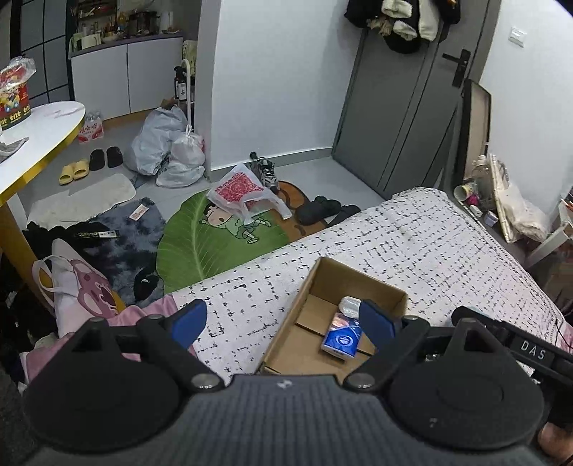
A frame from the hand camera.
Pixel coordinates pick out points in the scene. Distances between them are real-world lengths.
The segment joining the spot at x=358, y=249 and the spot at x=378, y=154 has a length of 119.0cm.
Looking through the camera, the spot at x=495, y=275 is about 55.1cm away.
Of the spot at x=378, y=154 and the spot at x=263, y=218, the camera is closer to the spot at x=263, y=218.
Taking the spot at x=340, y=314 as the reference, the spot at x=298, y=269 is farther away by 7.9cm.
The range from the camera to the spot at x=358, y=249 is 55.0cm.
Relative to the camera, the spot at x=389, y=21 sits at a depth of 88.3cm.
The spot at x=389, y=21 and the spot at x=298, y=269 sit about 126.5cm from each other.
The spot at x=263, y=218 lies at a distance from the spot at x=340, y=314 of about 86.8cm.
